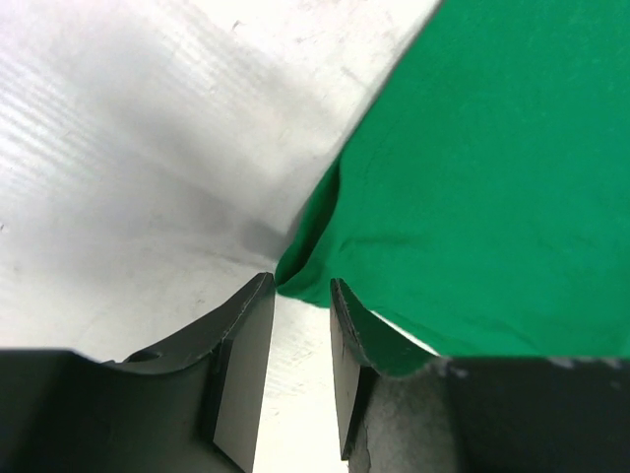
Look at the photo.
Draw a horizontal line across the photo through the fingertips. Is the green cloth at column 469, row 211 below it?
No.
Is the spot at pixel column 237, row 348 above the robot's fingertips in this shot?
No.
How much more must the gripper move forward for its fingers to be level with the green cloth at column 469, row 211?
~0.064 m.
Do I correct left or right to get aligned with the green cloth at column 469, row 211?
Right.
